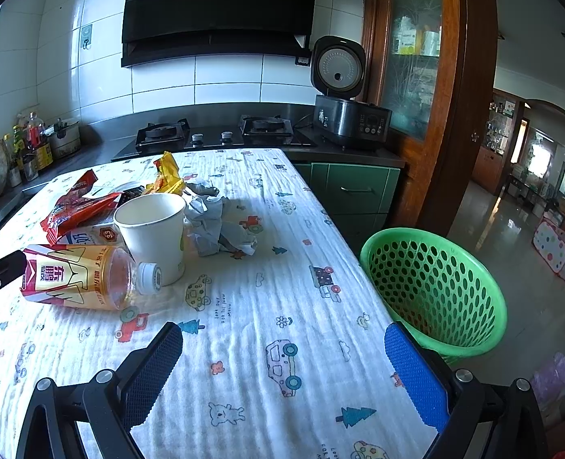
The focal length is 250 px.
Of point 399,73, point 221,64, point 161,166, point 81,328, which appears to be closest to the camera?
point 81,328

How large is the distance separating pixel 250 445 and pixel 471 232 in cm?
283.2

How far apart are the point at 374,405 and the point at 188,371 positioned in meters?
0.155

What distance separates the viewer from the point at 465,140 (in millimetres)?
751

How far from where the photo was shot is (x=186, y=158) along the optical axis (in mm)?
628

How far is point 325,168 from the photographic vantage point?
84.5cm

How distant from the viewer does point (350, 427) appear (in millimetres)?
137

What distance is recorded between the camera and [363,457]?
0.374ft

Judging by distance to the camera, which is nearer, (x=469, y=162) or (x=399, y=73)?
(x=469, y=162)

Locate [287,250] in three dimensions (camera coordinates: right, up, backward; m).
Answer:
(0.007, -0.027, -0.316)

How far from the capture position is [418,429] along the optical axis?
5.02 inches

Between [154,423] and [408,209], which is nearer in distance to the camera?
[154,423]

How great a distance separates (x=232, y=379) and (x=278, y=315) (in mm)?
79

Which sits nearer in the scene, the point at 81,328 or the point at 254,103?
the point at 81,328

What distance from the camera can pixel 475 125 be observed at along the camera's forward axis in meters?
0.718

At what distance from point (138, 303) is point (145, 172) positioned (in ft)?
1.422

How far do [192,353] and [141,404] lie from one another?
136 millimetres

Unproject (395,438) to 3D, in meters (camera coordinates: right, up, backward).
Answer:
(0.088, -0.156, -0.124)

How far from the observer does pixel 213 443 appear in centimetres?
12.1

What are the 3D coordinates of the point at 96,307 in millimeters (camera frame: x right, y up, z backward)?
(-180, -70, -183)

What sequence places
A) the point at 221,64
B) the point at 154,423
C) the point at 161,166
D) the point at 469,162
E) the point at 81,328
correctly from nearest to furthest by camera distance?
the point at 154,423 < the point at 81,328 < the point at 161,166 < the point at 469,162 < the point at 221,64

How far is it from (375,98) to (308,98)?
0.348 meters

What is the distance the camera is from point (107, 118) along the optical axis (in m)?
0.966
